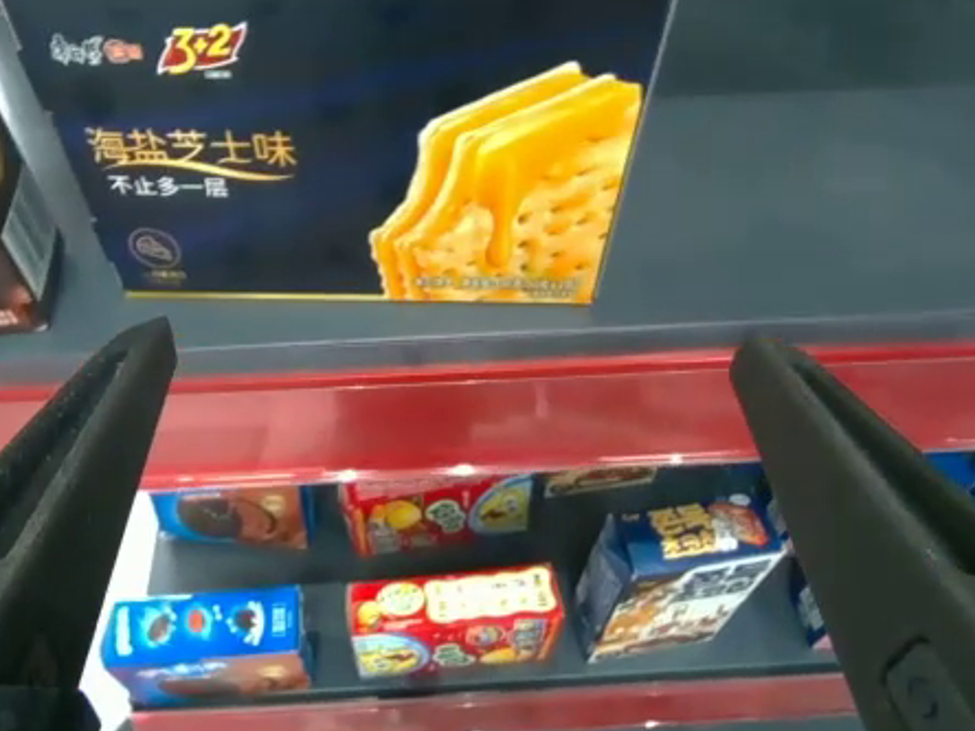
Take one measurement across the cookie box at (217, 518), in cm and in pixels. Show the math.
Actual span ≈ 12.6 cm
Opposite edges: (159, 518), (310, 518)
Span in the image = 310 - 159 = 151 px
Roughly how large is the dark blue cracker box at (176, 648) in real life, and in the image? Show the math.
Actual span ≈ 13.5 cm
Opposite edges: (101, 656), (305, 635)
Span in the image = √((305 - 101)² + (656 - 635)²) = 205 px
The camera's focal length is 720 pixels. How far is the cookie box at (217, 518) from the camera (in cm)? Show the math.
Depth = focal length · actual span / span in the image = 720 · 12.6 / 151 = 60.1 cm
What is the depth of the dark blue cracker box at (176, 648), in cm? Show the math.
Depth = focal length · actual span / span in the image = 720 · 13.5 / 205 = 47.4 cm
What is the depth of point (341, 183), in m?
0.203
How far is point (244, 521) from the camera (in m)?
0.583
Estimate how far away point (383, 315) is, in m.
0.233
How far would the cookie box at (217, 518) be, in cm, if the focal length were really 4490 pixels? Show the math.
Depth = focal length · actual span / span in the image = 4490 · 12.6 / 151 = 374.7 cm
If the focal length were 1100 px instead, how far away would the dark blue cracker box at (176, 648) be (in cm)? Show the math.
Depth = focal length · actual span / span in the image = 1100 · 13.5 / 205 = 72.4 cm
